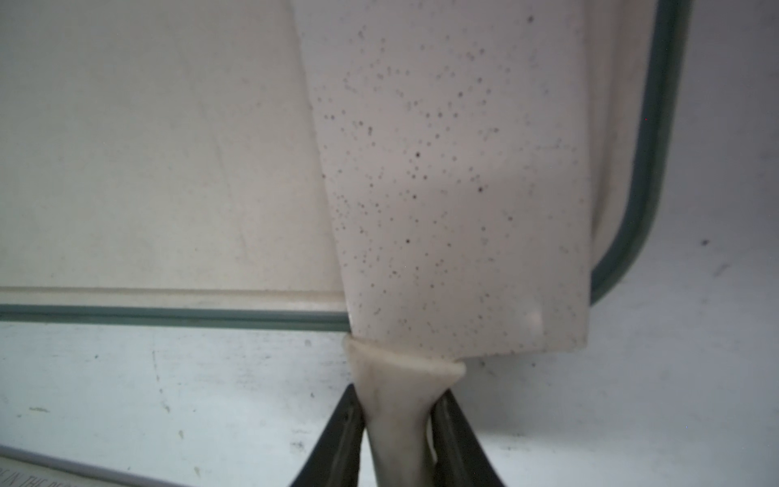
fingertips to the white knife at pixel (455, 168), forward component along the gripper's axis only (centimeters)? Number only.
1
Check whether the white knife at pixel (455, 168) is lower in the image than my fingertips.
no
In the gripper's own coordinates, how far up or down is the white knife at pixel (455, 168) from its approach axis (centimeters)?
up 7
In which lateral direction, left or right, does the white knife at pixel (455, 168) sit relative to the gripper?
right
